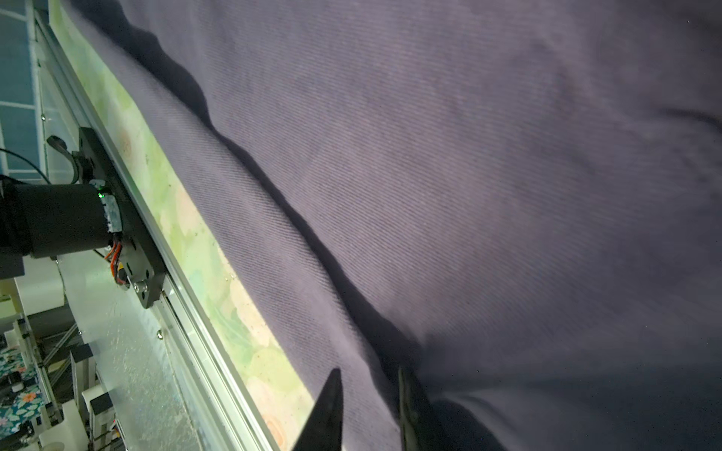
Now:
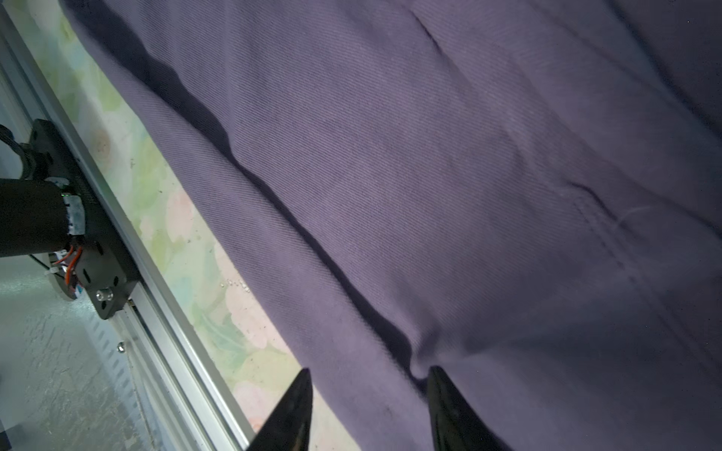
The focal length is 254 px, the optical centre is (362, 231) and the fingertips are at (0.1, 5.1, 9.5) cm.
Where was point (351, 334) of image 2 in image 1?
[344, 340]
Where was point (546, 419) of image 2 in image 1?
out of view
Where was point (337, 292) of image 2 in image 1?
[324, 288]
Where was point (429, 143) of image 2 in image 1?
[421, 83]
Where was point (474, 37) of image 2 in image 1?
out of view
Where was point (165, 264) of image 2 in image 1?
[182, 258]
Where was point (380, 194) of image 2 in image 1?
[365, 166]
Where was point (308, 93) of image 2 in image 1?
[276, 46]
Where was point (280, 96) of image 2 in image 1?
[249, 58]
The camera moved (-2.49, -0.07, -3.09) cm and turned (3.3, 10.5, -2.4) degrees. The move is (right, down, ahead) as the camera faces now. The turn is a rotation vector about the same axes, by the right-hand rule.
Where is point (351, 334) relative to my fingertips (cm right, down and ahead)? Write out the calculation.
In image 1: (344, 340)
Lens distortion: small
With the camera's turn undone = (344, 340) rotated by (-3.3, -10.5, 2.4) degrees = (290, 360)
Disparity in x = 290 − 351 = -61 px
Pixels from centre = 290 − 362 = -72 px
Depth = (focal length × move right − pixels from centre × move ahead) ÷ disparity = (254 × (-2.49) − (-72) × (-3.09)) ÷ (-61) = (-632.46 − 222.48) ÷ (-61) = -854.94 ÷ (-61) = 14.0 cm
Right of the camera ≈ -0.6 cm
Down from the camera ≈ 5.3 cm
Offset = (right, down, depth) − fingertips = (-0.6, 5.3, 14.0) − (0.1, 5.1, 9.5) = (-0.7, 0.2, 4.5) cm
Would the fingertips close on that exact spot? no
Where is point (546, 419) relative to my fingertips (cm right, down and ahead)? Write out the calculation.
In image 1: out of view, so can't triangulate
Depth ≈ 11.6 cm
Right of the camera ≈ 8.4 cm
Down from the camera ≈ 8.1 cm
Offset = (right, down, depth) − fingertips = (8.4, 8.1, 11.6) − (0.1, 5.1, 9.5) = (8.3, 3.0, 2.1) cm
Would the fingertips close on that exact spot? no
